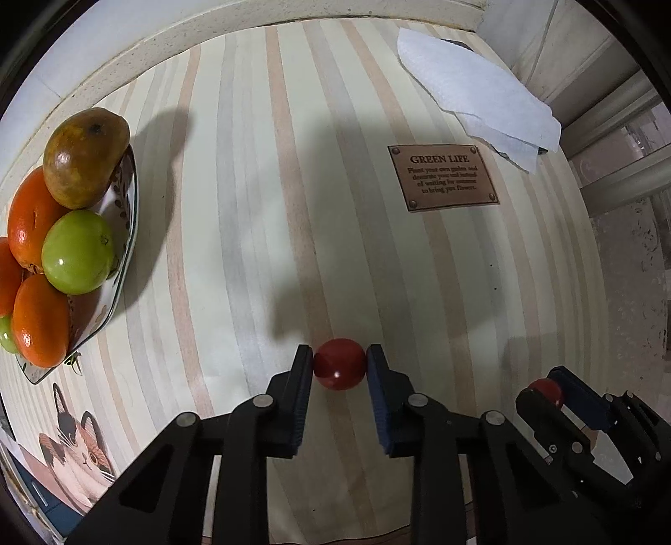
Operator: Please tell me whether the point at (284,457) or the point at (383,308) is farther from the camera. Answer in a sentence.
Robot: I'd go with the point at (383,308).
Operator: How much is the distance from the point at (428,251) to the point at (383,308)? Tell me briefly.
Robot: Close to 0.043 m.
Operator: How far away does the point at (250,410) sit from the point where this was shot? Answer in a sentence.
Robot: The depth is 0.071 m.
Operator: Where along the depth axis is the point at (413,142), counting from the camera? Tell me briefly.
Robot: 0.149 m, roughly.
